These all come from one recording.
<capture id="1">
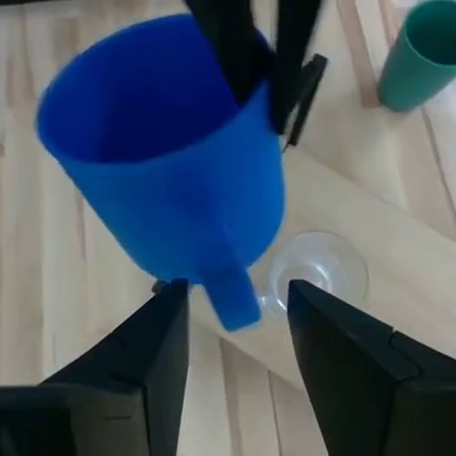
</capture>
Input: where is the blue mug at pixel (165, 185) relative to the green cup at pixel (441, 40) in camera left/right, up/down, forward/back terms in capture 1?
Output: Left: 25.2 centimeters, down: 18.0 centimeters and back: 29.7 centimeters.
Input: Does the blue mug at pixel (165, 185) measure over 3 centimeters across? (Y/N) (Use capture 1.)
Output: Y.
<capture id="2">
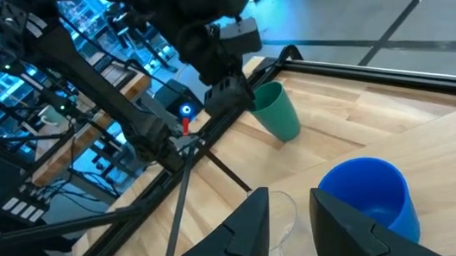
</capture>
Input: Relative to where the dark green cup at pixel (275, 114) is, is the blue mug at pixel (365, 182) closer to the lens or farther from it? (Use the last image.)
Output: Closer.
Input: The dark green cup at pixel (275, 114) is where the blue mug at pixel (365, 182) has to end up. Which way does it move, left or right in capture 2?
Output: Left.
